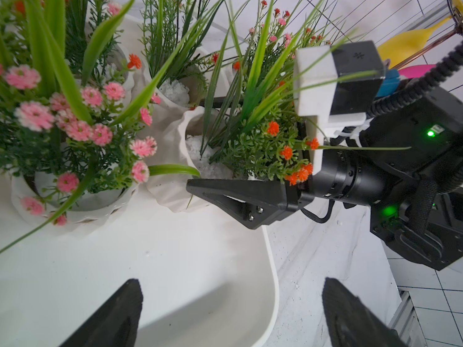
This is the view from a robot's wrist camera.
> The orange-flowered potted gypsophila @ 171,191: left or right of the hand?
left
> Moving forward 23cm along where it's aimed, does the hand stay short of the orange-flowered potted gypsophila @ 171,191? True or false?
False
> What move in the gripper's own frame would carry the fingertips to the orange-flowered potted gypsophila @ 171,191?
Left: 5.5cm, down: 2.5cm, forward: 11.5cm
